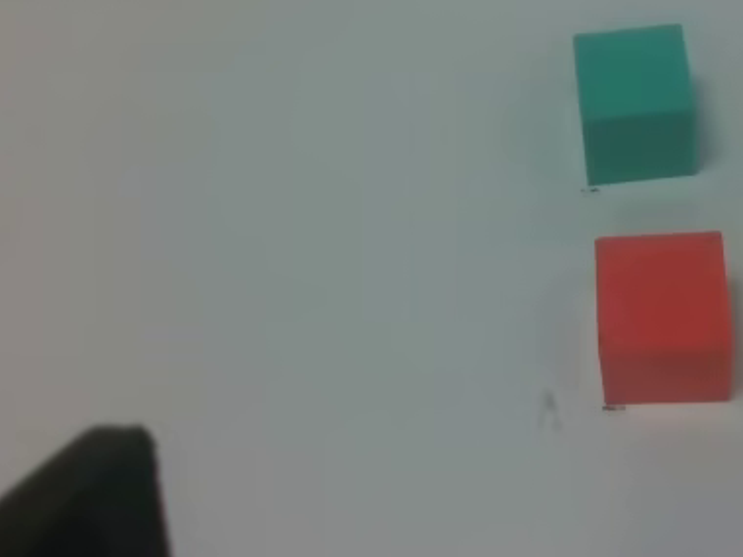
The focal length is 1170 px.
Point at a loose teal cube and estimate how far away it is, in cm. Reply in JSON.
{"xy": [634, 102], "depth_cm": 39.4}
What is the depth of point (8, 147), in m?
0.466
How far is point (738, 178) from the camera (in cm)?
41.2
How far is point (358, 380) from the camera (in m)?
0.382
